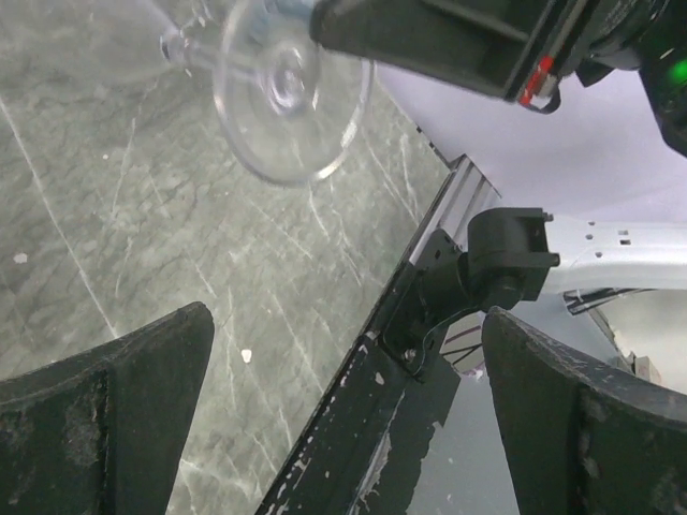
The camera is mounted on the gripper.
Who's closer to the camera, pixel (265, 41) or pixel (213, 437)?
pixel (265, 41)
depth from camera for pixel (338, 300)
43.4 cm
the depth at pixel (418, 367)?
45.3 cm
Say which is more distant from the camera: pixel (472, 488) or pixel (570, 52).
pixel (472, 488)
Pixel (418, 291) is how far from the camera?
49.0 cm
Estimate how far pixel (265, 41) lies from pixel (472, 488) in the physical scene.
44.9 cm
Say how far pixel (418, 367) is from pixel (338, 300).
10.5 cm
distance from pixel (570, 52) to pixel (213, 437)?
30.5 cm
